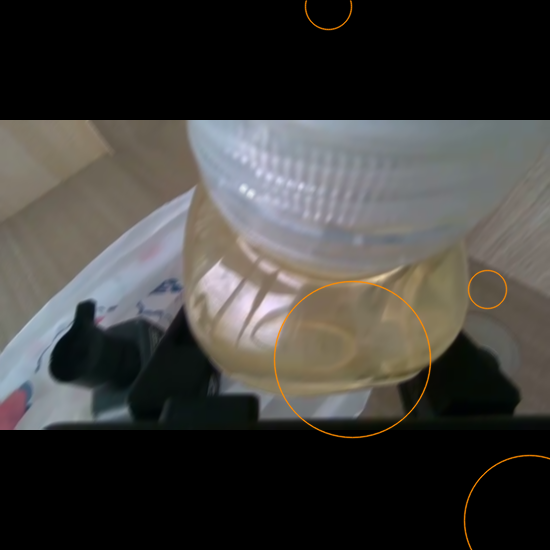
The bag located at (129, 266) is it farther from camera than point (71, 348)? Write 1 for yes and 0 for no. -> 1
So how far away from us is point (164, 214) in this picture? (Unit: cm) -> Around 19.6 cm
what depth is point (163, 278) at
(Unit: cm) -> Around 20.6 cm
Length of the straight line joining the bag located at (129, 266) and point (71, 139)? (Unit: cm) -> Around 38.0 cm
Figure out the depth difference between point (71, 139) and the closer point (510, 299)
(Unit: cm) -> Around 17.1 cm
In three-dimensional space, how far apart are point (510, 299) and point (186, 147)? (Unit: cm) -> Around 48.4 cm
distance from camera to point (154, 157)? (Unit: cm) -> Around 46.7 cm
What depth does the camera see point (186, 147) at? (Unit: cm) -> Around 47.0 cm
